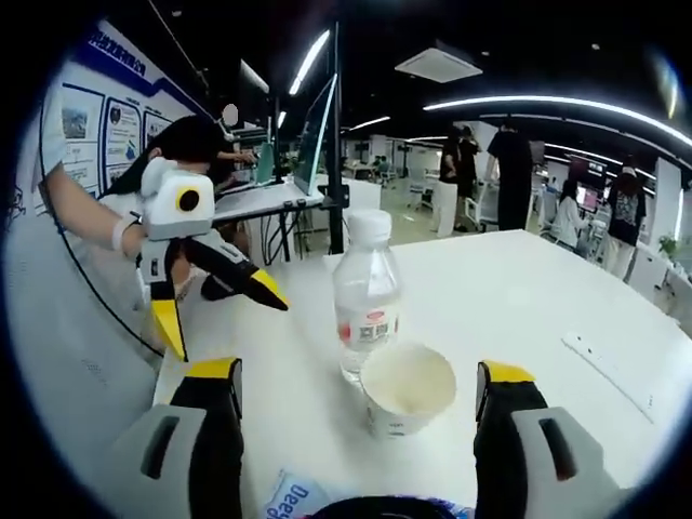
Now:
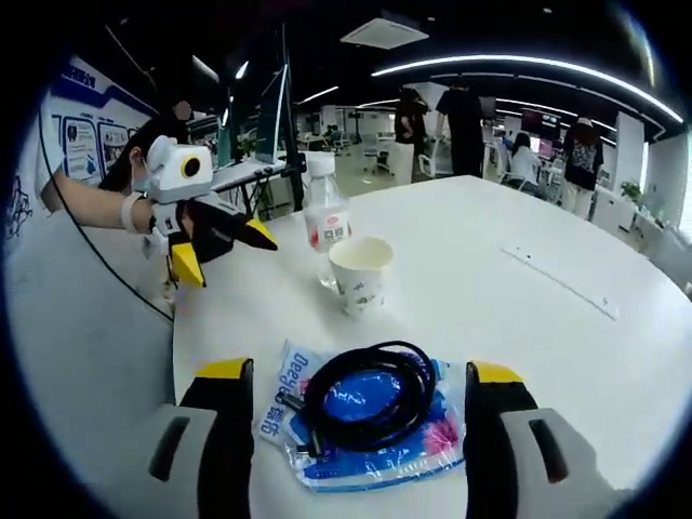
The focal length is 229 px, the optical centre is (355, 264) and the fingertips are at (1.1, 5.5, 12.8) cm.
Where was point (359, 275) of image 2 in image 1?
[399, 417]
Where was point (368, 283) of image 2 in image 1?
[409, 424]
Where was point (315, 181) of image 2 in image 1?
[357, 249]
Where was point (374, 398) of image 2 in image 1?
out of view
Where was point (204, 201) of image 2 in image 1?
[203, 242]
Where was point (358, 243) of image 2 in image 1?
[406, 362]
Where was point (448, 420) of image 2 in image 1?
out of view
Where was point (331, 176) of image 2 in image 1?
[381, 247]
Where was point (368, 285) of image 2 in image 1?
[409, 426]
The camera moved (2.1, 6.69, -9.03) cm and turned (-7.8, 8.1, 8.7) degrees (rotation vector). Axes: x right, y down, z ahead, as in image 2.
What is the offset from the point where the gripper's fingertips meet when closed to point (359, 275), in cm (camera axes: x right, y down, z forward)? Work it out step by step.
Match in image 1: (399, 417)
Lens distortion: too large to triangulate
Depth by eye ≈ 22.9 cm
Right of the camera = (x − centre x) × depth ÷ focal length = (359 − 355) × 22.9 ÷ 229 = 0.4 cm
Down from the camera = (y − centre y) × depth ÷ focal length = (275 − 264) × 22.9 ÷ 229 = 1.1 cm
Offset = (right, down, depth) − fingertips = (0.4, 1.1, 22.9) − (1.1, 5.5, 12.8) = (-0.7, -4.4, 10.1) cm
Between the fingers? no
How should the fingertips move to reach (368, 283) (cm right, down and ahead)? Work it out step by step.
Match in image 1: (409, 424)
Lens distortion: too large to triangulate
Depth by eye ≈ 23.6 cm
Right of the camera = (x − centre x) × depth ÷ focal length = (368 − 355) × 23.6 ÷ 229 = 1.3 cm
Down from the camera = (y − centre y) × depth ÷ focal length = (283 − 264) × 23.6 ÷ 229 = 2.0 cm
Offset = (right, down, depth) − fingertips = (1.3, 2.0, 23.6) − (1.1, 5.5, 12.8) = (0.2, -3.5, 10.8) cm
Between the fingers? no
